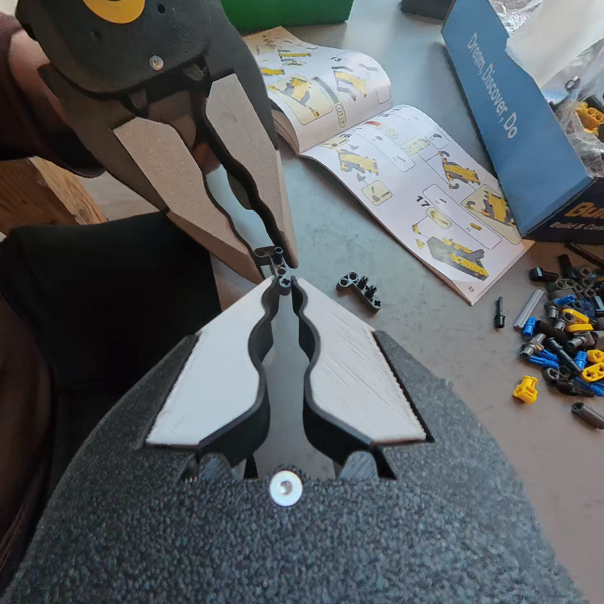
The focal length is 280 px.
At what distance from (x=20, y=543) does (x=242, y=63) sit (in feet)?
1.072

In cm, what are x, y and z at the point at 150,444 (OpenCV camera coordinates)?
(-3.4, 3.2, 6.0)

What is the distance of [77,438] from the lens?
0.694 ft

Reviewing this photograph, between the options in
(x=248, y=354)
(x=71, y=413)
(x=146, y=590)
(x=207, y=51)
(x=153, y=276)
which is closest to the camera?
(x=146, y=590)

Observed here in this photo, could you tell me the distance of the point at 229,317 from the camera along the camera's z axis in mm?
103

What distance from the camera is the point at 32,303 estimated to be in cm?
25.5

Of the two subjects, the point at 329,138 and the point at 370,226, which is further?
the point at 329,138

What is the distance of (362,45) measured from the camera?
1.137 feet

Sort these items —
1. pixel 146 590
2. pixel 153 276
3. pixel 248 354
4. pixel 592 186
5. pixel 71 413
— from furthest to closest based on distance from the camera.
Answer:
pixel 153 276, pixel 71 413, pixel 592 186, pixel 248 354, pixel 146 590

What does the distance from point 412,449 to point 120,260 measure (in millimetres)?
328

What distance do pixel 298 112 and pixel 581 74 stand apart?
0.206 meters

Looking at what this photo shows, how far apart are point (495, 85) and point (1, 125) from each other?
399mm

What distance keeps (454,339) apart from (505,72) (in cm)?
24.8

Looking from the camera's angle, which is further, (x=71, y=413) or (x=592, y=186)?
(x=71, y=413)

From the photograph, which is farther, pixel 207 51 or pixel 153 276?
pixel 153 276

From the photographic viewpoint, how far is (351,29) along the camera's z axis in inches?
14.27

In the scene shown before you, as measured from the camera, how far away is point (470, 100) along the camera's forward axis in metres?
0.305

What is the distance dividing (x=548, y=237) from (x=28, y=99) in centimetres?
37.8

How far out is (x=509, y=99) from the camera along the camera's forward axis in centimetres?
25.3

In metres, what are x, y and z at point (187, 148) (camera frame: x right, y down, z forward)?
(-0.057, -0.075, 0.137)

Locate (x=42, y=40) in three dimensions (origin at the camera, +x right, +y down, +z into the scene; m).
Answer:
(-0.105, -0.105, 0.110)

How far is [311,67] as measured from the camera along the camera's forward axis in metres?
0.269

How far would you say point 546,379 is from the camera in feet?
0.602
